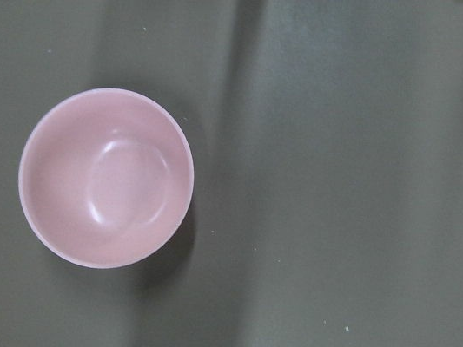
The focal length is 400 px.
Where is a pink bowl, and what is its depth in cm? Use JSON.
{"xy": [106, 173], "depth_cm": 35.5}
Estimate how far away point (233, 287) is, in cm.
34.1
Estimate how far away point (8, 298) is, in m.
0.355
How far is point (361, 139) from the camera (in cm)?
34.3
